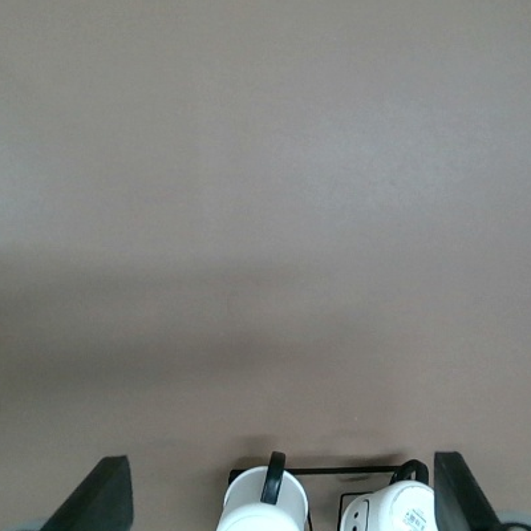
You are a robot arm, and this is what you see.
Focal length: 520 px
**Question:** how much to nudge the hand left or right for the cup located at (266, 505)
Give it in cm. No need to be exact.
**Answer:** left: 4 cm

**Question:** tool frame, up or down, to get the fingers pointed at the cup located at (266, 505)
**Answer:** down

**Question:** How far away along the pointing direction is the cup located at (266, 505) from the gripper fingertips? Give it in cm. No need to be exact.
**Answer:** about 31 cm

